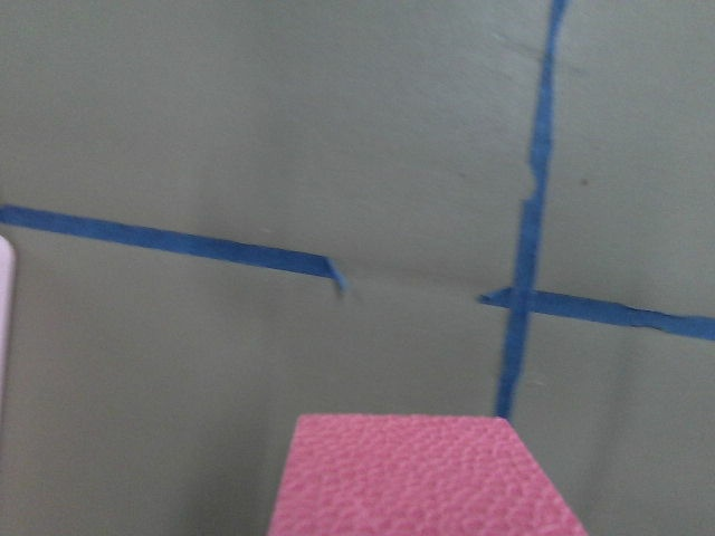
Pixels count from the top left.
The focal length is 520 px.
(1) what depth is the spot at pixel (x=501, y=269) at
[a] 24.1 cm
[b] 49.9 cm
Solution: [a] 24.1 cm
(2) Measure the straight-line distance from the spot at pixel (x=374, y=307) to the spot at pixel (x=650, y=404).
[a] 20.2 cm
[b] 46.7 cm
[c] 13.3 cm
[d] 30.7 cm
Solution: [c] 13.3 cm
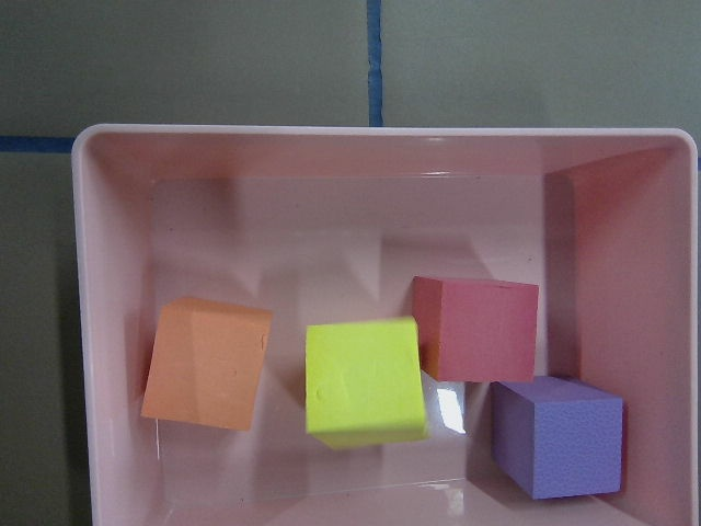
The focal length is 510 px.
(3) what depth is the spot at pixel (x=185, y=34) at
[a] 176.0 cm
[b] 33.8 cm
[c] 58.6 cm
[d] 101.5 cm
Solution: [b] 33.8 cm
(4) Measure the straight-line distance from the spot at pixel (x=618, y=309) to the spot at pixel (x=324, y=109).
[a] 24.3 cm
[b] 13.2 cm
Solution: [a] 24.3 cm
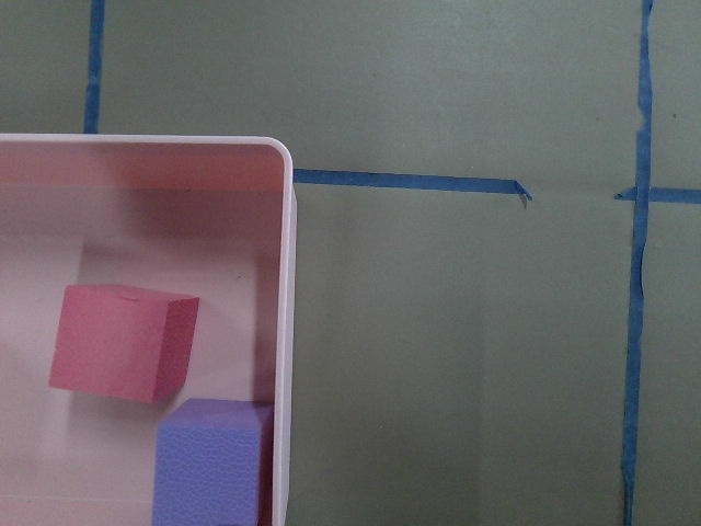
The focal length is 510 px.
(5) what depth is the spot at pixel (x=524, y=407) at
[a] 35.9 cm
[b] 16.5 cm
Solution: [a] 35.9 cm
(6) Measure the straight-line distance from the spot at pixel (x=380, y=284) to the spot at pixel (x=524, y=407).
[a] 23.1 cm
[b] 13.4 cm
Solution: [b] 13.4 cm
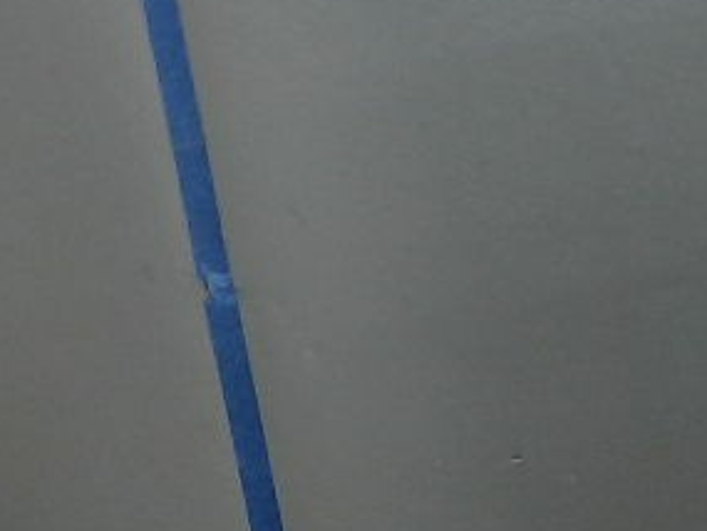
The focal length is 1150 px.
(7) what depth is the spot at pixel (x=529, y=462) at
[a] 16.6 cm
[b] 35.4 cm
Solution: [b] 35.4 cm
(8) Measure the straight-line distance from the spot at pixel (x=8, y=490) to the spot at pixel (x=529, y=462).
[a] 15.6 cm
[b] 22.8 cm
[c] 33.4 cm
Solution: [a] 15.6 cm
